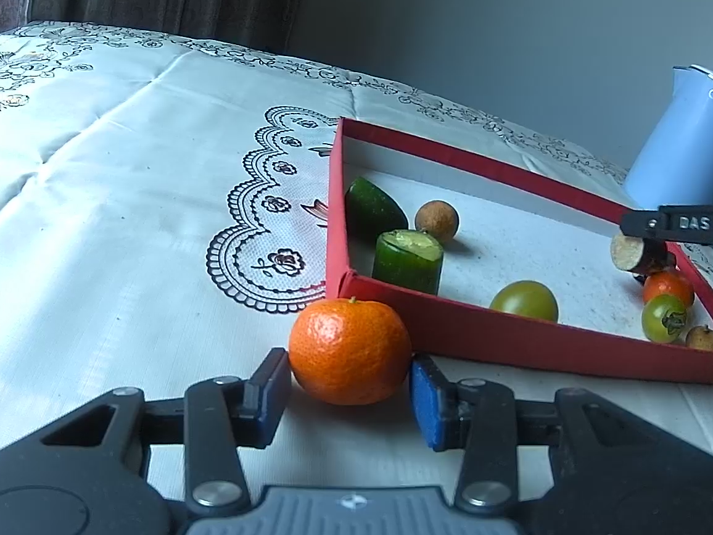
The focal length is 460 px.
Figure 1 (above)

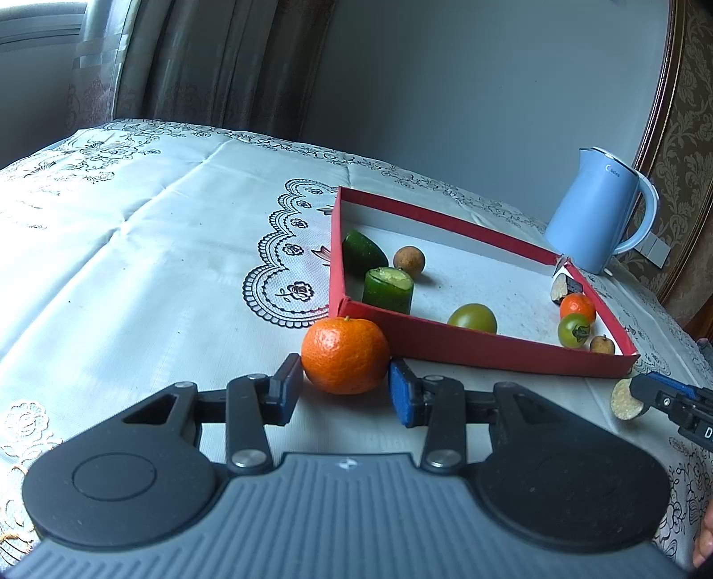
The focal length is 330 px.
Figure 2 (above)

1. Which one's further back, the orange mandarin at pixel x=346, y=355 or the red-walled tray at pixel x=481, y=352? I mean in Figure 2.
The red-walled tray
